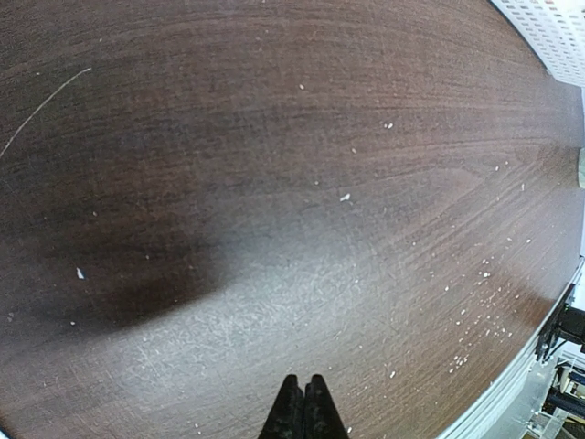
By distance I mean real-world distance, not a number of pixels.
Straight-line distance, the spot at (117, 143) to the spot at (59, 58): 0.043 m.
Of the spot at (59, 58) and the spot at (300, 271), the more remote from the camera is the spot at (300, 271).
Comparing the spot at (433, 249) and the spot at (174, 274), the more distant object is the spot at (433, 249).
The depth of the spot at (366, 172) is 0.151 m.
